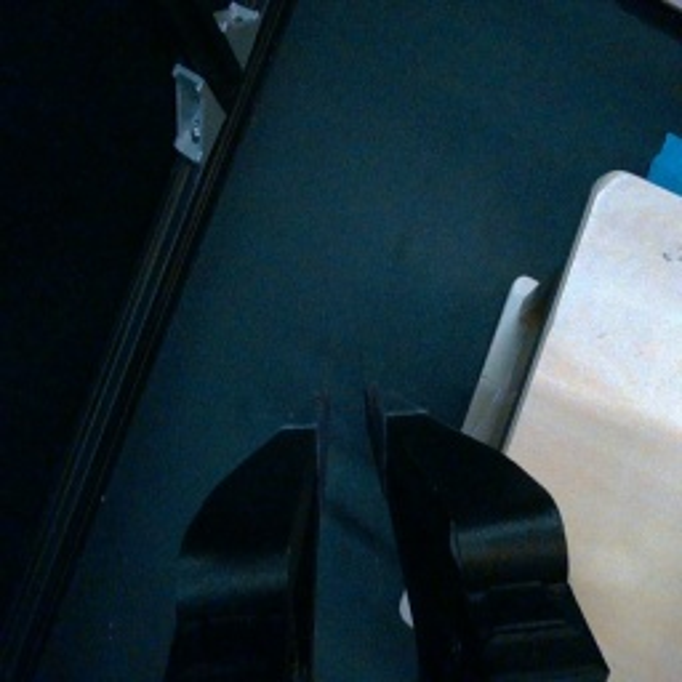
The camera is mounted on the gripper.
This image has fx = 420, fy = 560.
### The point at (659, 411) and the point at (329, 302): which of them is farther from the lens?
the point at (329, 302)

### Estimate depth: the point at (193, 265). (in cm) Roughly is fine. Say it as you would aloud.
twenty-eight centimetres

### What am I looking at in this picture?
A black two-fingered gripper points over a dark surface, with a pale, round-cornered board-like object on the right and a black rail with metal brackets on the left.

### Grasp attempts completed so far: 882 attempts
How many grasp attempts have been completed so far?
So far, 882 grasp attempts have been completed.

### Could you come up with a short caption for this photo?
Gripper above a dark work surface

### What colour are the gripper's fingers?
Black

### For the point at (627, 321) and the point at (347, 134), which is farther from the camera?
the point at (347, 134)

